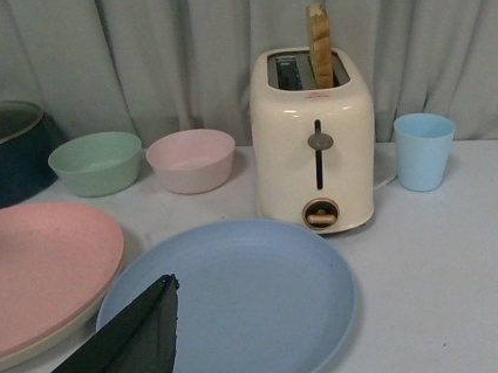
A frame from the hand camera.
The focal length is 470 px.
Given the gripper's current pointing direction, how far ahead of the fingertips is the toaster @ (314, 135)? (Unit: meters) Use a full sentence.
Projected onto the approach axis, the distance from the fingertips to the toaster @ (314, 135) comes to 0.33 m.

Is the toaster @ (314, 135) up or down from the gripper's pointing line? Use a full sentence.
For pointing at the toaster @ (314, 135), the required vertical shift in the gripper's frame is down.

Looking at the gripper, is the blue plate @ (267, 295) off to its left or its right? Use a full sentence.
In the photo, the blue plate @ (267, 295) is found to the left of the gripper.

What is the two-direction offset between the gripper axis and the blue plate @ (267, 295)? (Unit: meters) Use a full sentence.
The alignment correction needed for the blue plate @ (267, 295) in the end effector's frame is 0.05 m to the left and 0.26 m down.

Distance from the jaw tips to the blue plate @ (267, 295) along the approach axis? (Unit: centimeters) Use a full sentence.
Along the gripper's pointing direction, the blue plate @ (267, 295) lies ahead of the fingertips by 25 cm.

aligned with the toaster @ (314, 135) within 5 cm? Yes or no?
no

